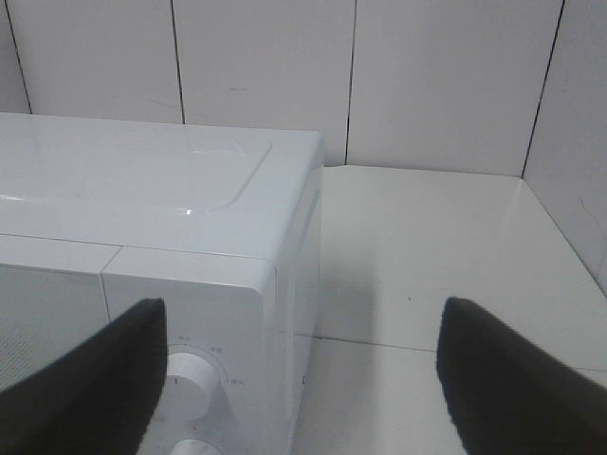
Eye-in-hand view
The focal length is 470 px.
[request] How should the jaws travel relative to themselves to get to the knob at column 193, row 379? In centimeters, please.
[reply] 6.1 to the left, 11.5 down and 11.9 forward
